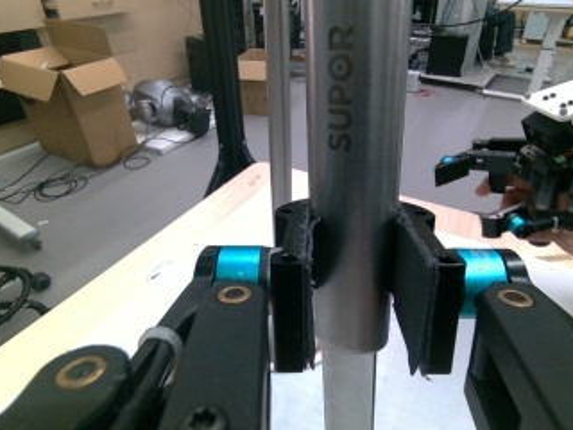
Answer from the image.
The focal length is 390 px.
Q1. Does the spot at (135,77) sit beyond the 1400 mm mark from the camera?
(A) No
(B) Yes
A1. (B) Yes

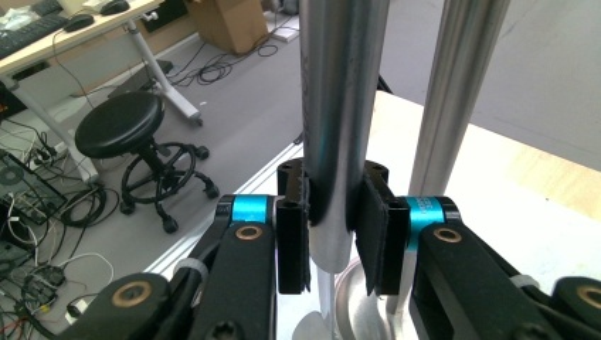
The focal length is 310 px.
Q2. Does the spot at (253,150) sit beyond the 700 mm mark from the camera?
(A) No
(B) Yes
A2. (B) Yes

